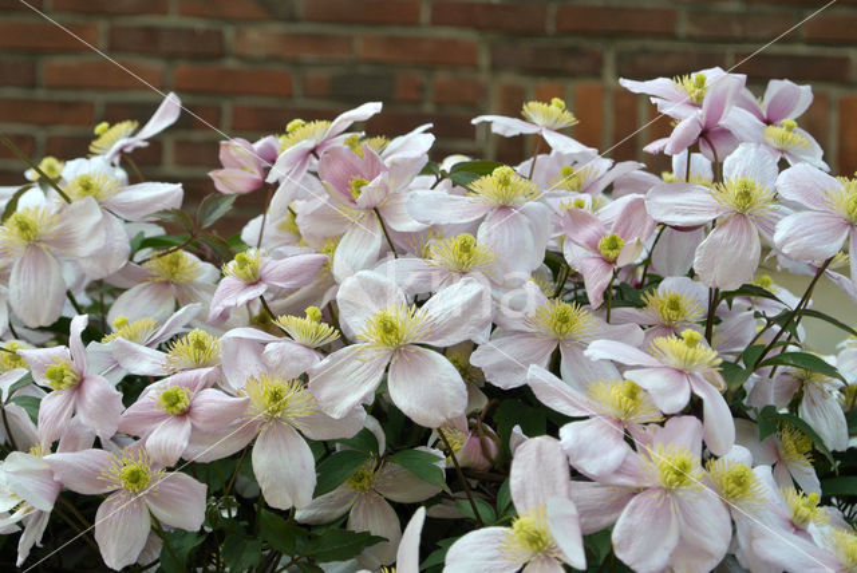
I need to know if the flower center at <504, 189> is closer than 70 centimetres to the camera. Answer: yes
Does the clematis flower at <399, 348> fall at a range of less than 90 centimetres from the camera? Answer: yes
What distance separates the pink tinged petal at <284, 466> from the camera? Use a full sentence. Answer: The camera is separated from the pink tinged petal at <284, 466> by 47.9 centimetres.
